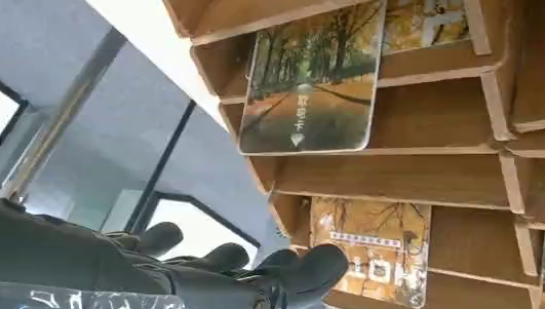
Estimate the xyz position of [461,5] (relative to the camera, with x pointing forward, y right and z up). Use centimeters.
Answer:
(8.9, 3.7, 2.9)

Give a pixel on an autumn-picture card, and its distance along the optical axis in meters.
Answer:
[373, 245], 0.130 meters

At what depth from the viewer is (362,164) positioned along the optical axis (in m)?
0.130

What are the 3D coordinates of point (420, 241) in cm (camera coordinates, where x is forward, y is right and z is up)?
(12.1, 3.9, -2.3)

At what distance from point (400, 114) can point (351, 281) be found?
5.5cm

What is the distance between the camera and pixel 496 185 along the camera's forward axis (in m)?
0.103

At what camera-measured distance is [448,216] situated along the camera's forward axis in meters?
0.121

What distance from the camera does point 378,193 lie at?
0.396 ft

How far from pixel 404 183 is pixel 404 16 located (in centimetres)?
4.3

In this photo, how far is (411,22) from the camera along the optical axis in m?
0.095

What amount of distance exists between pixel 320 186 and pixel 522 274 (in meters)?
0.055

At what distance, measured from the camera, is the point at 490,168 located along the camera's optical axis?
106 millimetres

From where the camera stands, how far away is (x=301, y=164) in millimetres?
145

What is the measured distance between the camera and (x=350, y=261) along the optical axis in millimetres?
136
